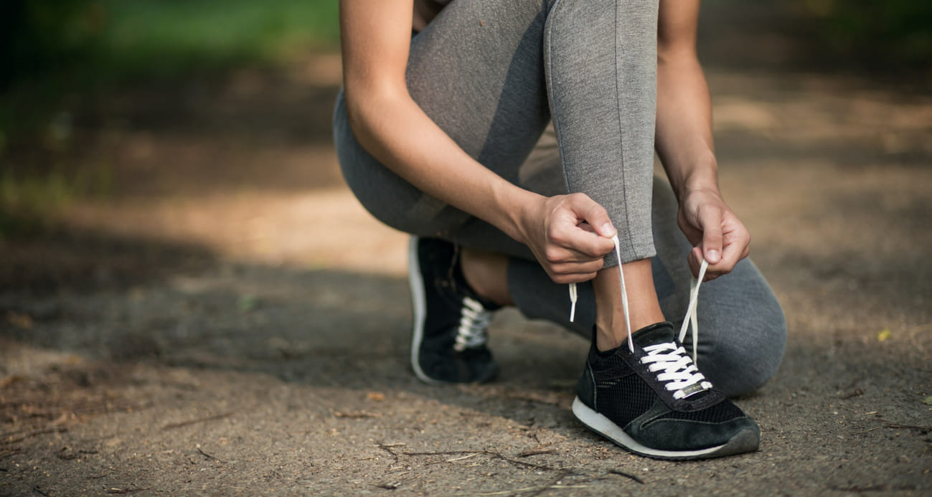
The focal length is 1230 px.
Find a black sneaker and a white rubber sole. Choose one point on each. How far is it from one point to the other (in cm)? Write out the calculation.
Black sneaker: pixel (659, 401), depth ≈ 140.8 cm
White rubber sole: pixel (642, 450), depth ≈ 141.5 cm
Offset across the image ≈ 6.0 cm
Depth offset = 141.5 − 140.8 = 0.7 cm
Straight-line distance = √(offset across the image² + depth offset²) = √(6.0² + 0.7²) = 6.0 cm
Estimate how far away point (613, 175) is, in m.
1.405
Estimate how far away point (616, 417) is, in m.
1.439
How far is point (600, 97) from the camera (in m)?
1.421
